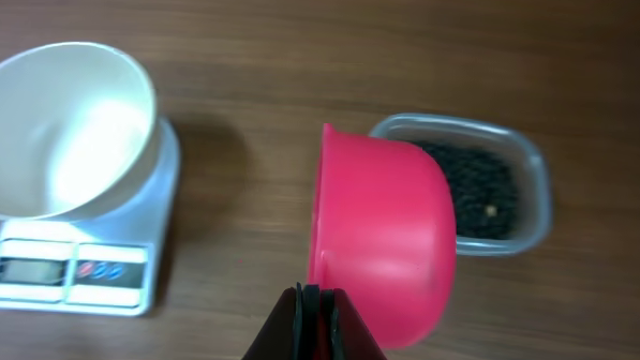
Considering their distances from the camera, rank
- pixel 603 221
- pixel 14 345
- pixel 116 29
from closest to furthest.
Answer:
pixel 14 345 → pixel 603 221 → pixel 116 29

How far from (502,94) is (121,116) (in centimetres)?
43.0

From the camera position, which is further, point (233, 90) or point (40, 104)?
point (233, 90)

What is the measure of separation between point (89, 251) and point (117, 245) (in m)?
0.026

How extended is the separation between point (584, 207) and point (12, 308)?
0.571 metres

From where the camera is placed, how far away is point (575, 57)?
446mm

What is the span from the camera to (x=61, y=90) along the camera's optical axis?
0.332 metres

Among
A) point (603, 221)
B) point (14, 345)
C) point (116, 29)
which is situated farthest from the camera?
point (116, 29)

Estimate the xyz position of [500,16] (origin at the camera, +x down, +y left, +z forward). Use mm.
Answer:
(-221, -244, 469)

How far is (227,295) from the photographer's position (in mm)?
332

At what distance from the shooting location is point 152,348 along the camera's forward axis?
1.027 feet

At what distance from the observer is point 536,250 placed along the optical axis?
0.354 m

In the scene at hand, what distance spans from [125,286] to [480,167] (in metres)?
0.346

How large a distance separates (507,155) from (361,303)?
0.283 m

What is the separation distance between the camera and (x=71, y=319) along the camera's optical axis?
0.320 meters

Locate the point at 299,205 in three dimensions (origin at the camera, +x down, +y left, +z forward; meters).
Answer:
(0.026, 0.021, 0.366)

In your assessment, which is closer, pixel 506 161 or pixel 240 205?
pixel 506 161

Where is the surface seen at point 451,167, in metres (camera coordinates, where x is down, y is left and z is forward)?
(-0.012, -0.123, 0.325)

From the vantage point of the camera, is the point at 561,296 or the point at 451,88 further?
the point at 451,88

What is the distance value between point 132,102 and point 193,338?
9.19 inches

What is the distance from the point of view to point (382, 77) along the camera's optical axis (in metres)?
0.428

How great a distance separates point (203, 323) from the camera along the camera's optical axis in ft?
1.056

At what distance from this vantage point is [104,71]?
0.325 m
